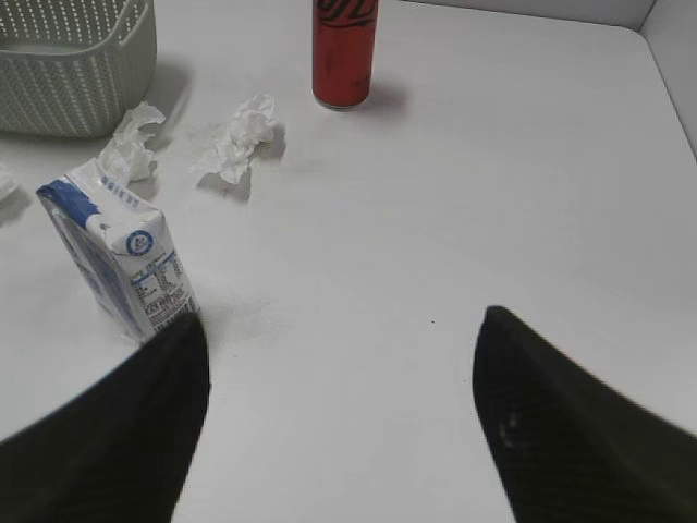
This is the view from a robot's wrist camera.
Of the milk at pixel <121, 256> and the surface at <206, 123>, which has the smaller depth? The milk at pixel <121, 256>
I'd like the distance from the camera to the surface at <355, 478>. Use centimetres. 30.0 centimetres
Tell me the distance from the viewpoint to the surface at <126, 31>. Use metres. 0.454 metres
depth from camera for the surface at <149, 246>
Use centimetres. 25.5 centimetres
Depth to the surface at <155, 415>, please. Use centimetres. 9.0 centimetres
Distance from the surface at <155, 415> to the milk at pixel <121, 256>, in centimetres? 17.4 centimetres
